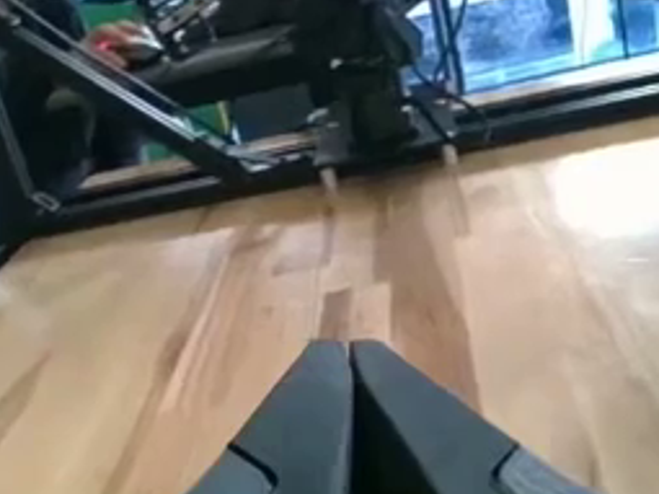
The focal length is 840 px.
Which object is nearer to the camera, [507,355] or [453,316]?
[507,355]

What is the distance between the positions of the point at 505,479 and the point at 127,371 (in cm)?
47.5

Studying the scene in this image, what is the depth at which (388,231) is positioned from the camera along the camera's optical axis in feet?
2.057

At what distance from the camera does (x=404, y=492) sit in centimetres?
7.6

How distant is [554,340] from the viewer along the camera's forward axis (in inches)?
17.67

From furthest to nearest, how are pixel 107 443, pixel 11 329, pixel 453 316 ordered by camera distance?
pixel 11 329, pixel 453 316, pixel 107 443

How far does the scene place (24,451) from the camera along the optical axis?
1.514 ft

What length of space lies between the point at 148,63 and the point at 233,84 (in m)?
0.136

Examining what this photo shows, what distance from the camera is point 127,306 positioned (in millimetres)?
611

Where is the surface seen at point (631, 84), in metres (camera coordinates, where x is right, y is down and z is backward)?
(0.272, -0.148, -0.774)

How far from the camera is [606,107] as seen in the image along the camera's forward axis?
731 millimetres

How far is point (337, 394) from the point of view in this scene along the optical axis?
8.8 centimetres

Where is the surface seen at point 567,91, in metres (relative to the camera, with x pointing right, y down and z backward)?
(0.218, -0.144, -0.787)

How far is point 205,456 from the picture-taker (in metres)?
0.422

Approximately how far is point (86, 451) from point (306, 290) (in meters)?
0.184

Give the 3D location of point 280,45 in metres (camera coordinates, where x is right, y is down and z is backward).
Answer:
(-0.069, -0.275, -1.135)

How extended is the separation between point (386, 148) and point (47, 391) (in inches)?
14.42

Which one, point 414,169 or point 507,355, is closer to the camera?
point 507,355

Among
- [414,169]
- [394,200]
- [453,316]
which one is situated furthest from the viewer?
[414,169]

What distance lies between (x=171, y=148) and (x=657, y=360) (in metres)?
0.490

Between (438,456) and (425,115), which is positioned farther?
(425,115)

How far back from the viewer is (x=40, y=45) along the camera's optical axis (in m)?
0.742

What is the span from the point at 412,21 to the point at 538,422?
44.2 cm
